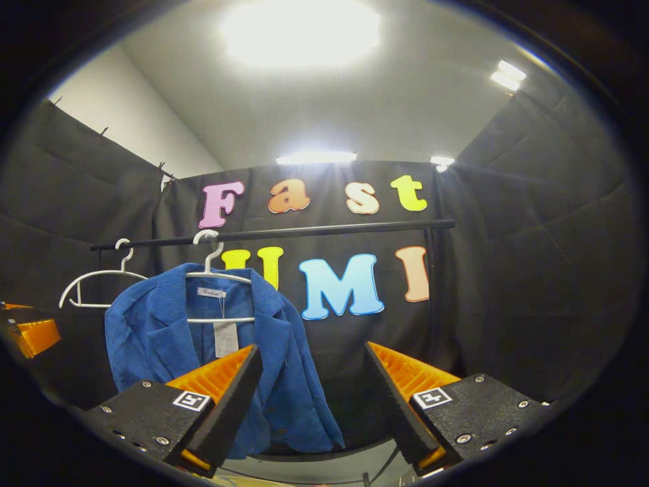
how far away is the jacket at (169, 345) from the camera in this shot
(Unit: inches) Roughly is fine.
10 in
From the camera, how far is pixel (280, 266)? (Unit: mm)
1034 mm
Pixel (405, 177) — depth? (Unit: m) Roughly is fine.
1.26 m
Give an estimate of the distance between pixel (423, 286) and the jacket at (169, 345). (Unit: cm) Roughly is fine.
102 cm
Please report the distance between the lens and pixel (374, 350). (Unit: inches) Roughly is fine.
5 in
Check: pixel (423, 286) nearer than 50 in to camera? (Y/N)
Y
